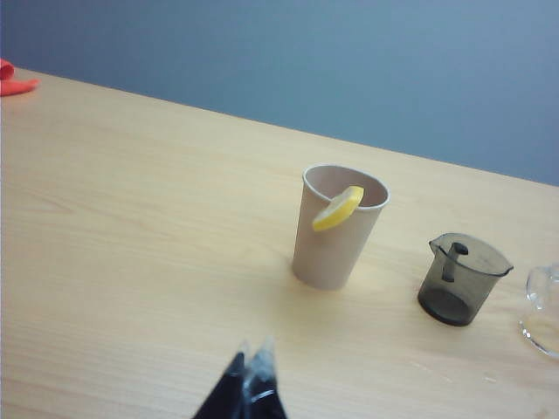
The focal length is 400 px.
| measured fingertip distance to the cup at pixel [325, 257] | 23.5 cm |
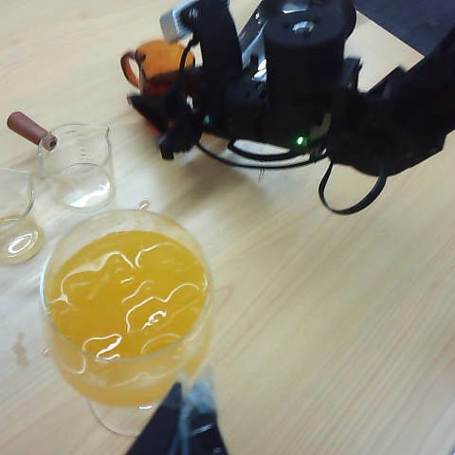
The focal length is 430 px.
| measured fingertip distance to the cup at pixel [157, 57] | 39.6 cm |
